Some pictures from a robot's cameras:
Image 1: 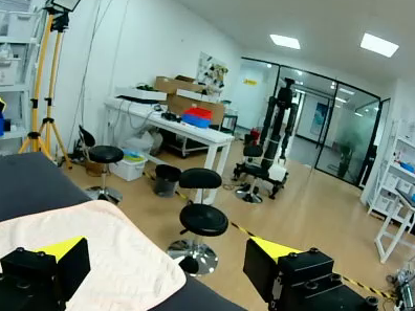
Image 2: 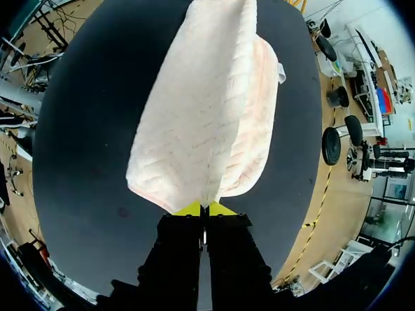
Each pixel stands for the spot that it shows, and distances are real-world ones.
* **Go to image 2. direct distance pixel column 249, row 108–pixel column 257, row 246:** 0.3m
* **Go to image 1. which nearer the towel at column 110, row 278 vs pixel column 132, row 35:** the towel at column 110, row 278
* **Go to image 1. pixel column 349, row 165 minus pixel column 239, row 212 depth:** 1.9m
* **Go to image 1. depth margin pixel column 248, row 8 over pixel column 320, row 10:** 0.6m
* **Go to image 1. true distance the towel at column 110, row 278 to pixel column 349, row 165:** 4.9m
